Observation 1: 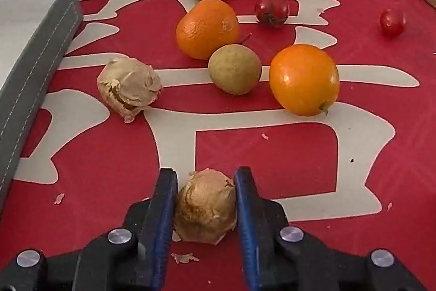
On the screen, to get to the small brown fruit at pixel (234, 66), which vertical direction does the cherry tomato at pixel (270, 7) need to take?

down

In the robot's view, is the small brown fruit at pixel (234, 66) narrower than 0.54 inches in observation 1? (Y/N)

N

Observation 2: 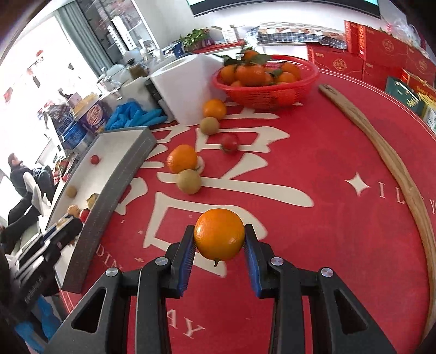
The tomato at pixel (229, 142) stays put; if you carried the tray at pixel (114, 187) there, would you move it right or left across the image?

right

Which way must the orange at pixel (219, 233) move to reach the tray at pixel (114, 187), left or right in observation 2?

left

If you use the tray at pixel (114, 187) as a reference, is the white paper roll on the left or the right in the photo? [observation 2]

right

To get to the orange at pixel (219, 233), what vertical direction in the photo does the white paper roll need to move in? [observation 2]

down

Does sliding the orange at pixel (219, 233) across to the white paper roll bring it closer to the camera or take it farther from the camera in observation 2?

farther

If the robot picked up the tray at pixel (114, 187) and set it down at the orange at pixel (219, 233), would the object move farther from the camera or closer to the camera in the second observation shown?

closer

